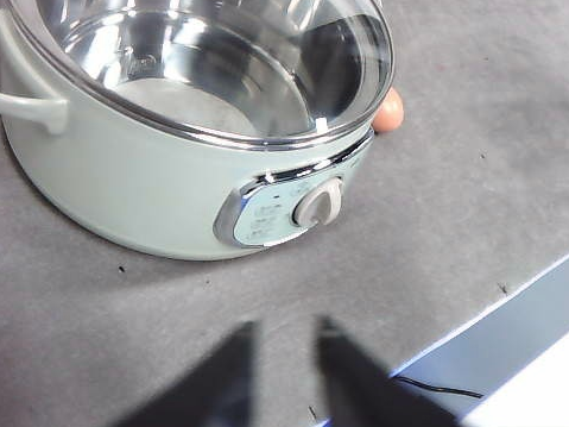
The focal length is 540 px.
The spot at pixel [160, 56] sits 44 cm from the camera.
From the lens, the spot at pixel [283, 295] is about 39 cm away.
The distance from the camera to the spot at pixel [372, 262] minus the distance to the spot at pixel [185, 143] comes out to 17 cm.
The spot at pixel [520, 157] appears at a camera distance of 59 cm.
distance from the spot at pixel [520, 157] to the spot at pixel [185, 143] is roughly 45 cm
